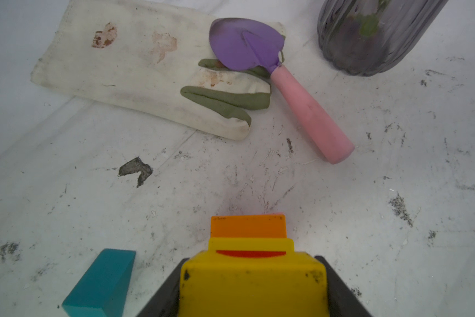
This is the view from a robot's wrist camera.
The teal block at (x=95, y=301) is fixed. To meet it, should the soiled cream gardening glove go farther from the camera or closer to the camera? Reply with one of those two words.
Closer.
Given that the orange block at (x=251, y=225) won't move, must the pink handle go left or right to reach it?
Left.
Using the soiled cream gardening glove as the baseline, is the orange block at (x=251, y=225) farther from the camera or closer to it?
Closer.
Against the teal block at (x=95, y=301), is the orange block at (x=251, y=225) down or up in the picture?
Up.
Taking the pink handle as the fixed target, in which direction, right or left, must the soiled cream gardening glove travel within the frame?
Right.
